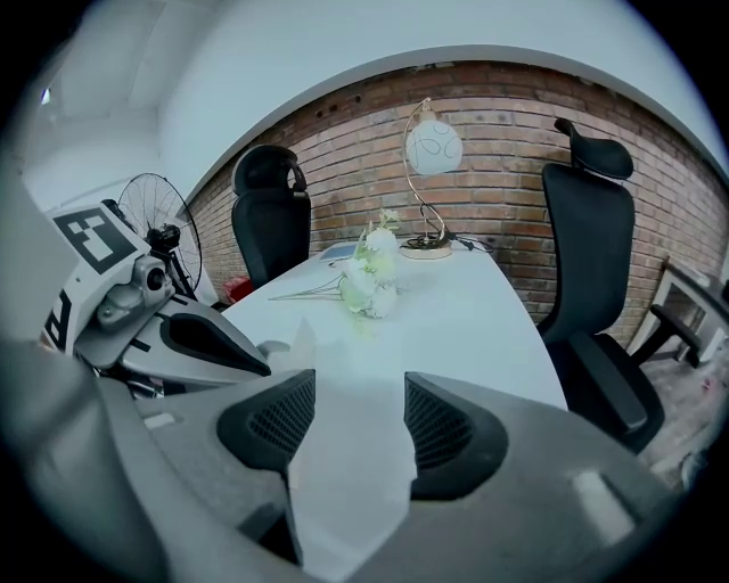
how far away is the pale case at [341, 451] from the camera in this shot
(Unit: meters) 0.107 m.
How far is the spot at pixel [476, 321] from me, looking through this camera, in meters? 0.206 m.
depth from camera for the spot at pixel [285, 189]
(Unit: meters) 0.484 m.
Does the spot at pixel [480, 300] or the spot at pixel [212, 196] sit farther from the camera? The spot at pixel [212, 196].
Which is at a greater distance from the camera, the spot at pixel [227, 188] or the spot at pixel [213, 356]? The spot at pixel [227, 188].
Compute the depth of the spot at pixel [240, 281] in camera coordinates. (Unit: meters) 1.305 m.
